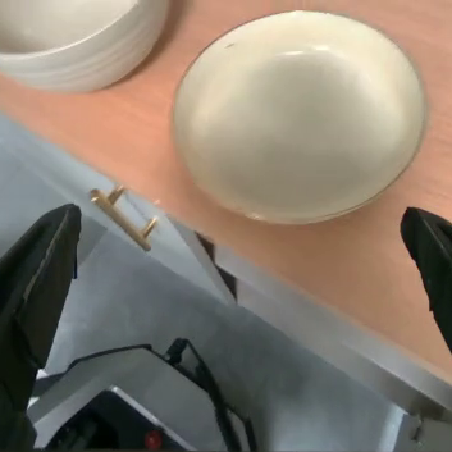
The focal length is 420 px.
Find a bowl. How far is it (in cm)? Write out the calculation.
Pixel: (300, 106)
Edge pixels: (173, 117), (425, 117)
Size in pixels = 425 - 173 = 252 px
Real size ≈ 14.5 cm
Distance = focal length * real size / size in pixels = 420 * 14.5 / 252 = 24.2 cm
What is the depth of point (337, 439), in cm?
85.4
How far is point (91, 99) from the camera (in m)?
0.285
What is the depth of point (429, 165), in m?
0.239
